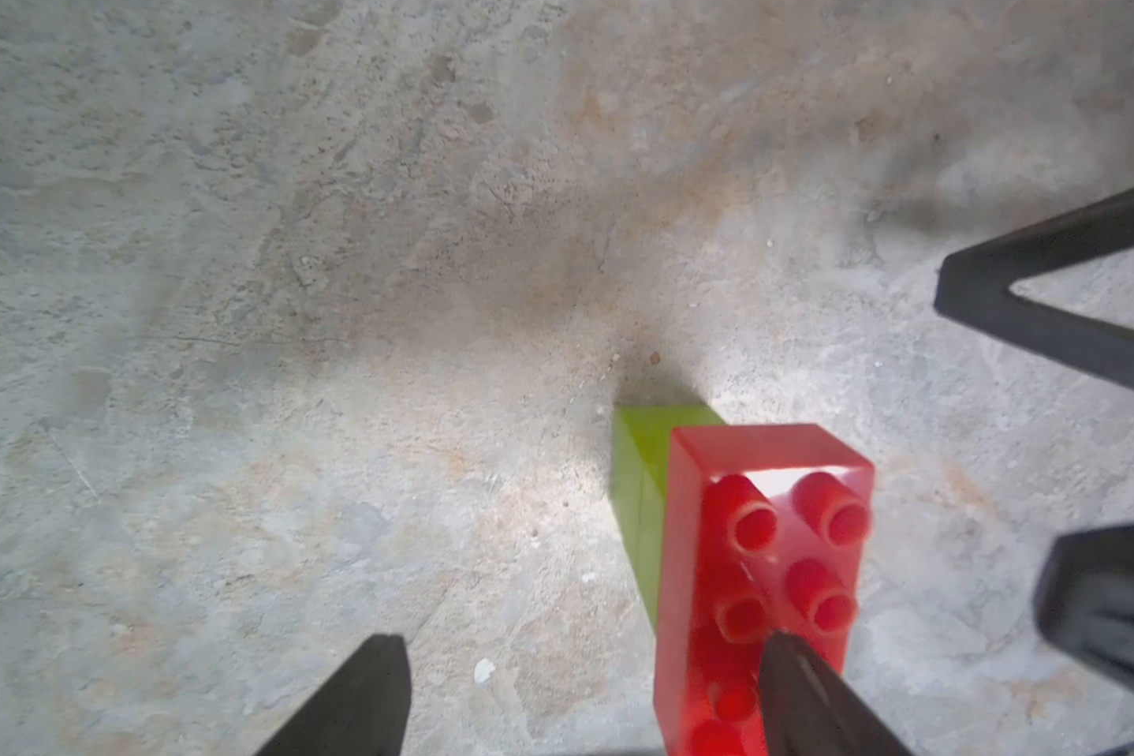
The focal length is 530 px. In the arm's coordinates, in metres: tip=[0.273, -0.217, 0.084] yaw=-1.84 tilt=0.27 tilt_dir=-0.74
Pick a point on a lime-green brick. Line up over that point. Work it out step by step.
Lime-green brick: at (642, 425)
Spot straight below the gripper: (559, 475)
Error right in the picture ≈ 0.023 m
Error up in the picture ≈ 0.018 m
Picture right, in the arm's axes = (cos(yaw), sin(yaw)) = (cos(-1.84), sin(-1.84)) = (-0.266, -0.964)
Picture up, in the arm's axes = (-sin(yaw), cos(yaw)) = (0.964, -0.266)
Move = error right · picture right + error up · picture up = 0.023 · (-0.266, -0.964) + 0.018 · (0.964, -0.266) = (0.011, -0.027) m
New position = tip + move = (0.273, -0.217) + (0.011, -0.027) = (0.284, -0.244) m
Distance to move = √(0.011² + (-0.027)²) = 0.029 m
Lined up before the move (within 0.02 m)? 0.029 ≥ 0.02, so no
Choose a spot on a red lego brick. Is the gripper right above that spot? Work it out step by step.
Red lego brick: at (768, 488)
Spot straight below the gripper: (559, 475)
Error right in the picture ≈ 0.032 m
Error up in the picture ≈ 0.028 m, ignoring height (the point only appears below the landing spot because of the viewpoint)
Picture right, in the arm's axes = (cos(yaw), sin(yaw)) = (cos(-1.84), sin(-1.84)) = (-0.266, -0.964)
Picture up, in the arm's axes = (-sin(yaw), cos(yaw)) = (0.964, -0.266)
Move = error right · picture right + error up · picture up = 0.032 · (-0.266, -0.964) + 0.028 · (0.964, -0.266) = (0.018, -0.038) m
New position = tip + move = (0.273, -0.217) + (0.018, -0.038) = (0.291, -0.255) m
Distance to move = √(0.018² + (-0.038)²) = 0.042 m
Lined up (within 0.02 m)? 0.042 ≥ 0.02, so no
